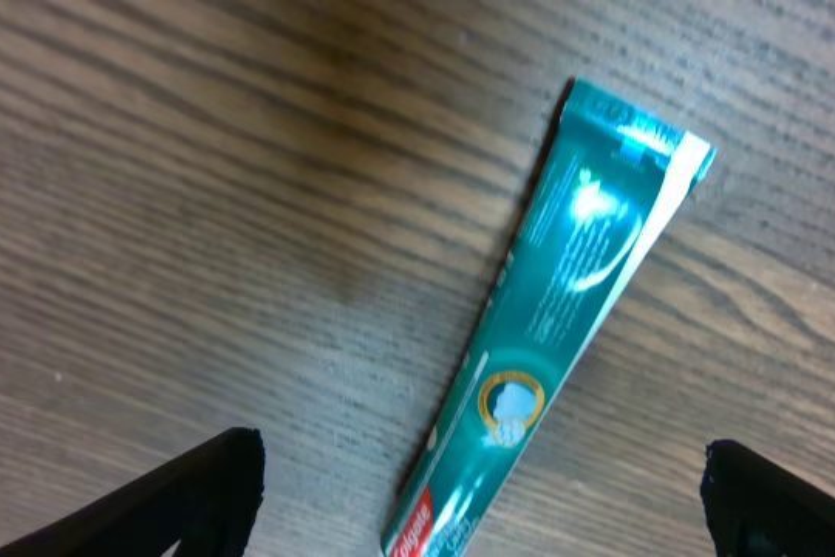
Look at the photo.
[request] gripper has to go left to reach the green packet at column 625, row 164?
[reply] no
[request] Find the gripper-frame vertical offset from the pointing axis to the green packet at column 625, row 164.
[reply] It's 0.05 metres up in the gripper's frame.
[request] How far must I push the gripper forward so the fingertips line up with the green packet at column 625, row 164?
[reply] Roughly 0.03 metres ahead of the tips.
